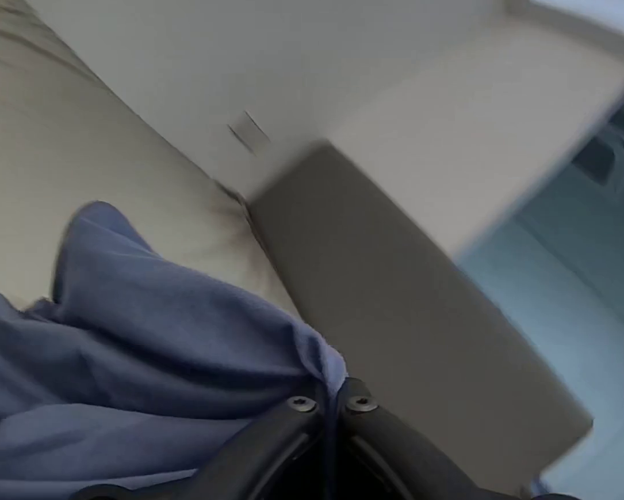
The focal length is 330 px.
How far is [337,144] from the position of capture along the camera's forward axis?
1355 mm

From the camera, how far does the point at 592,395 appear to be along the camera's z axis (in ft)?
6.717

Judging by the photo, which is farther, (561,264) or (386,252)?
(561,264)

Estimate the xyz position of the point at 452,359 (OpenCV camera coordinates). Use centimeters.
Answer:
(35.6, 28.7, 76.2)

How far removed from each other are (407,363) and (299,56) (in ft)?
3.894

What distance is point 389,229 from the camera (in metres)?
1.005

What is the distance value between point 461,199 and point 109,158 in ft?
3.417

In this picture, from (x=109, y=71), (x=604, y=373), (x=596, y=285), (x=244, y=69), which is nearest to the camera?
(x=109, y=71)

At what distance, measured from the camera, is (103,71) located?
2.852 ft

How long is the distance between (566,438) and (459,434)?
0.273m

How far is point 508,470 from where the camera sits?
1.885ft

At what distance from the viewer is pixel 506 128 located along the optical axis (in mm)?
1016

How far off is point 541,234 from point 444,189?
2.700 metres

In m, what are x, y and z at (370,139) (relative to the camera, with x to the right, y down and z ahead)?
(0.238, -0.457, 1.283)

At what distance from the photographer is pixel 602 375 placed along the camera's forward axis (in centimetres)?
206.5

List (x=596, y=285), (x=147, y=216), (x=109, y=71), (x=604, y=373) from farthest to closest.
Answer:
(x=596, y=285), (x=604, y=373), (x=109, y=71), (x=147, y=216)

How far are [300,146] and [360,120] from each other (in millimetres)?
289

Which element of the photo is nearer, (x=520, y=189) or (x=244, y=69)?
(x=520, y=189)

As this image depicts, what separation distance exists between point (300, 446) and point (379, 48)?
1.589 m

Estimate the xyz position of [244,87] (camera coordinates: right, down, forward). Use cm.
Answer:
(-27.6, -63.6, 117.9)

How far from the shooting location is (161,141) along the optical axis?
3.629ft

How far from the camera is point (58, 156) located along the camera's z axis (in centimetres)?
49.4

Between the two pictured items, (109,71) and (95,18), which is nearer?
(95,18)
